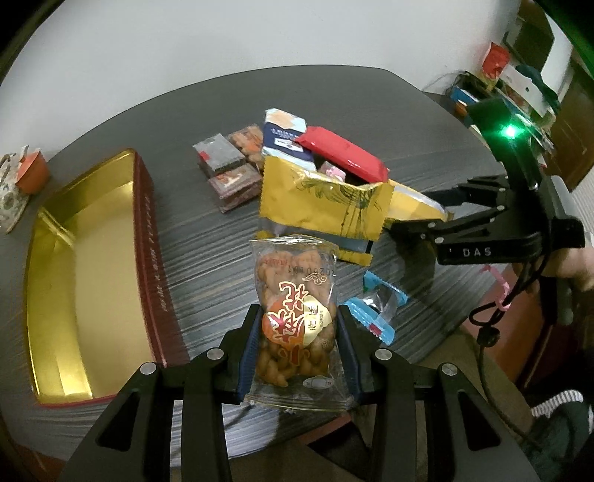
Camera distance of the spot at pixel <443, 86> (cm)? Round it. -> Around 59 cm.
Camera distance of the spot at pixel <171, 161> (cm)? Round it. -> Around 24 cm.
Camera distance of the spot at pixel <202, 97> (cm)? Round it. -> Around 32 cm.
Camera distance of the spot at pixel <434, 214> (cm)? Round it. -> Around 20 cm.
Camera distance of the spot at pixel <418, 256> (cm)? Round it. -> Around 20 cm.
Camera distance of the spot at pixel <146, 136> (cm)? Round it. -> Around 26 cm.
